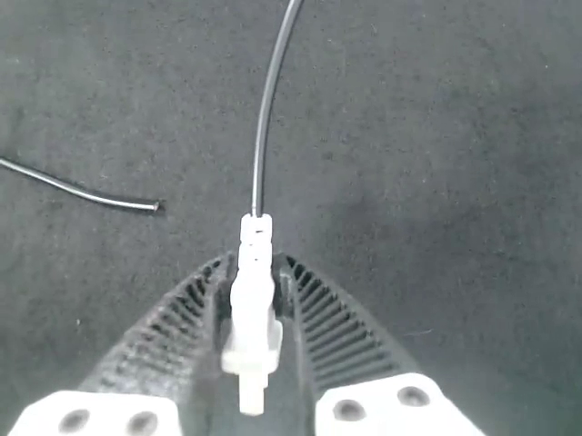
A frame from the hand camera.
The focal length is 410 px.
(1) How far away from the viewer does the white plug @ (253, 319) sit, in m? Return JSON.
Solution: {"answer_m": 0.114}
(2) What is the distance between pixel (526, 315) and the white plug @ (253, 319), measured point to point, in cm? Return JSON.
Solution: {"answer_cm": 12.7}
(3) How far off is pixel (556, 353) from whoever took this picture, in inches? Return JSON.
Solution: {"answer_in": 6.7}
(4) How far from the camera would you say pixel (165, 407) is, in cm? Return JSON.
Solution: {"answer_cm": 7.3}
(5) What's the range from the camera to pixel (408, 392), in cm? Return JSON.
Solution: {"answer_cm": 8.0}
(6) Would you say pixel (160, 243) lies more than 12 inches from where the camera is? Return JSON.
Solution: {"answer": false}
